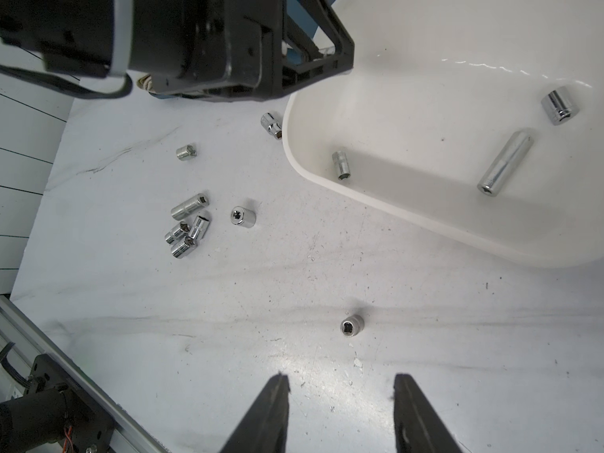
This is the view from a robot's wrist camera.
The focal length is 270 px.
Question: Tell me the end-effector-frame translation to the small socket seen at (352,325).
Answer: Right 0.3 inches, then down 3.1 inches, then forward 4.4 inches

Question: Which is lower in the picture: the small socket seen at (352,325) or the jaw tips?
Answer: The jaw tips

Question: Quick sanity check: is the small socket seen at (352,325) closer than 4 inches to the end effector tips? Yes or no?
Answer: No

